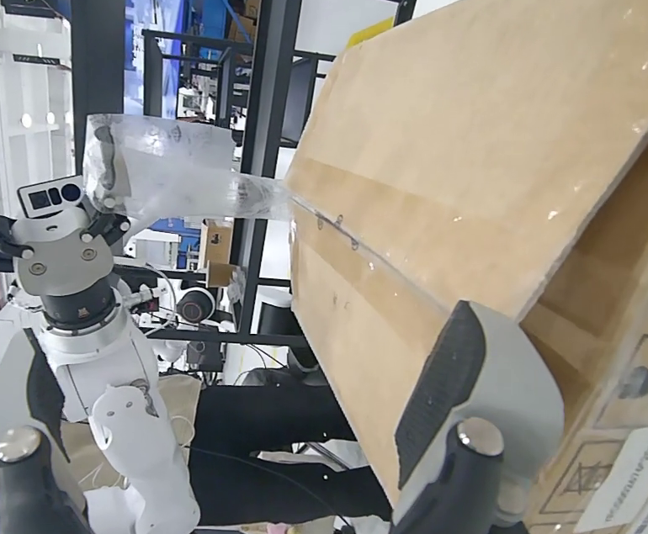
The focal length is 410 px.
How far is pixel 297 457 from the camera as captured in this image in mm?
931

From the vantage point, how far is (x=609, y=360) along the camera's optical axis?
126 millimetres

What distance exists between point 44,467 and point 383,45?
11.10 inches

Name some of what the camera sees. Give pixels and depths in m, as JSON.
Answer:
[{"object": "box", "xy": [470, 136], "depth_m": 0.169}]

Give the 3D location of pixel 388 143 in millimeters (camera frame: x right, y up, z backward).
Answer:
(34, 66, -233)

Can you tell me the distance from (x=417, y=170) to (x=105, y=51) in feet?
2.531

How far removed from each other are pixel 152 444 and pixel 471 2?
0.445 m

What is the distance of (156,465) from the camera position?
1.367ft

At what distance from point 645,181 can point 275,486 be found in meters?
0.893

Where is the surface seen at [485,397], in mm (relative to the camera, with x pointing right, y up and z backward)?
(30, -25, -82)

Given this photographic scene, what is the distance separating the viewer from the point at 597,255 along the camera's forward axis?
0.425 feet

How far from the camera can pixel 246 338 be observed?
888 mm

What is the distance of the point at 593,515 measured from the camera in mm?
157

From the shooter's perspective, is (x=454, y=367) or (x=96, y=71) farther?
(x=96, y=71)

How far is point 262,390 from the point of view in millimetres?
963

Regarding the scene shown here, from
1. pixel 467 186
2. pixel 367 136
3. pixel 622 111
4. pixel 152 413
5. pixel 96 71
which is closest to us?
pixel 622 111

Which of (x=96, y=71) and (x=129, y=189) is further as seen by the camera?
(x=96, y=71)

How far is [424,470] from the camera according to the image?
7.6cm
